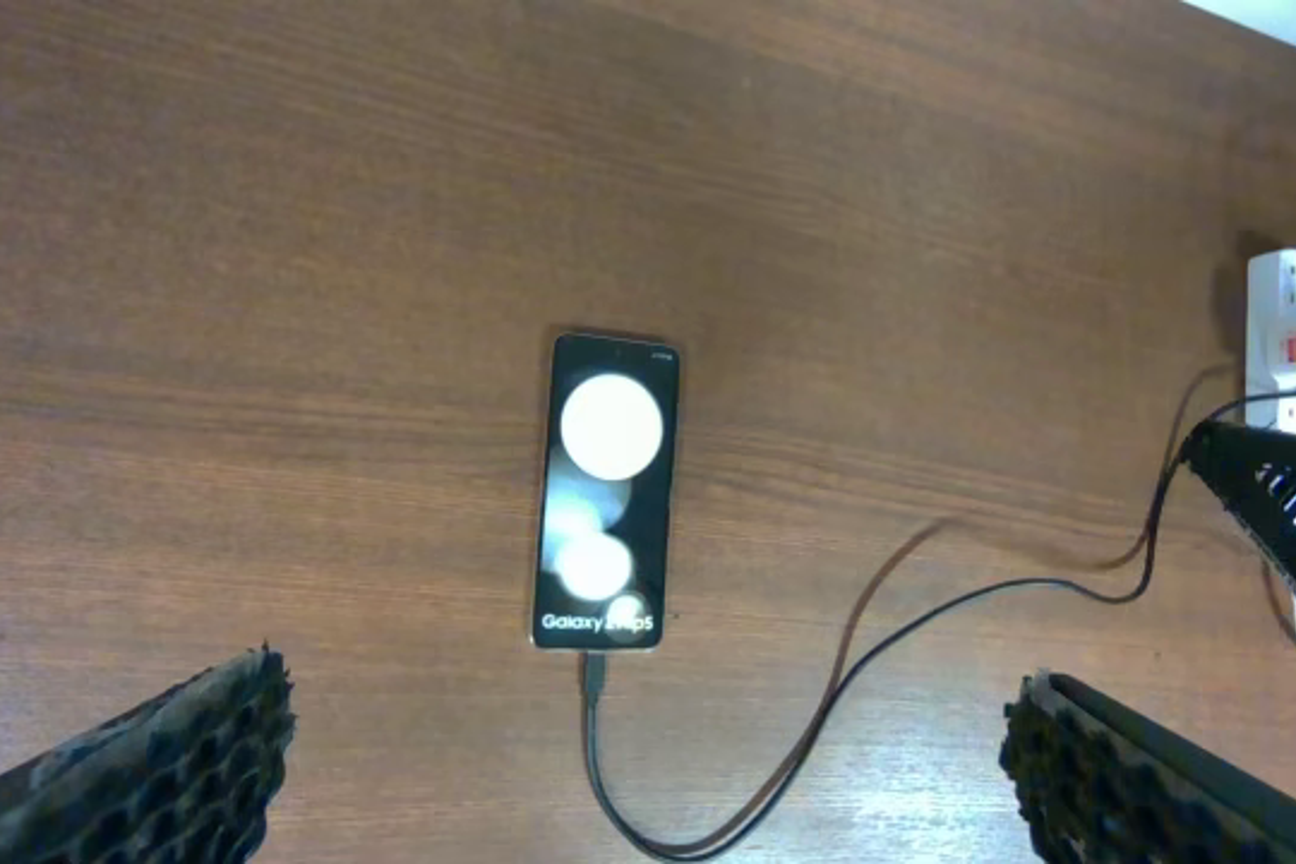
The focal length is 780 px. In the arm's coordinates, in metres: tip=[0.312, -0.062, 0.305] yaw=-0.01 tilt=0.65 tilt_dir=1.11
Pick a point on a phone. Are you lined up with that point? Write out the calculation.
Phone: at (608, 454)
Spot straight below the gripper: (463, 569)
Error right in the picture ≈ 0.071 m
Error up in the picture ≈ 0.060 m
Picture right, in the arm's axes = (cos(yaw), sin(yaw)) = (cos(-0.01), sin(-0.01)) = (1.000, -0.010)
Picture up, in the arm's axes = (-sin(yaw), cos(yaw)) = (0.010, 1.000)
Move = error right × picture right + error up × picture up = 0.071 × (1.000, -0.010) + 0.060 × (0.010, 1.000) = (0.072, 0.059) m
New position = tip + move = (0.312, -0.062) + (0.072, 0.059) = (0.384, -0.003) m
Distance to move = √(0.072² + 0.059²) = 0.093 m
Lined up (within 0.02 m)? 0.093 ≥ 0.02, so no
